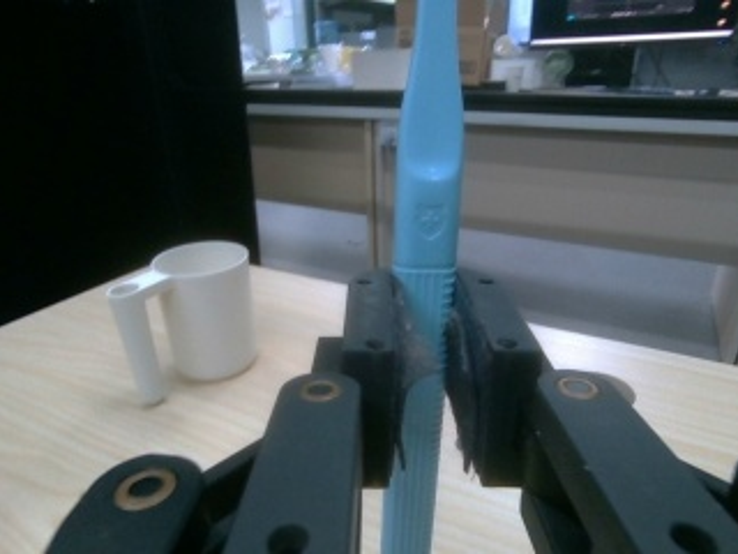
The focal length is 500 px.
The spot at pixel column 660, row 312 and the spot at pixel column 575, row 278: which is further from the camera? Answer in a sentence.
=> Of the spot at pixel column 660, row 312 and the spot at pixel column 575, row 278, the one farther from the camera is the spot at pixel column 575, row 278.
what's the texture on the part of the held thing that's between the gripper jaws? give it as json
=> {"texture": "ridged"}
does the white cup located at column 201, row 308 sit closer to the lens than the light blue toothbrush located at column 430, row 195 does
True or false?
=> false
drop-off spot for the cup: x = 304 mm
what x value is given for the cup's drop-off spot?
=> the cup's drop-off spot is at x = 304 mm.
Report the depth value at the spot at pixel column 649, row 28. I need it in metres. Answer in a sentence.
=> The spot at pixel column 649, row 28 sits 1.60 m from the camera.
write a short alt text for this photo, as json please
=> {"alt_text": "a black robot gripper holding a light blue object upright over a wooden table, with a white cup nearby"}
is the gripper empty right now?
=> no, it's holding something
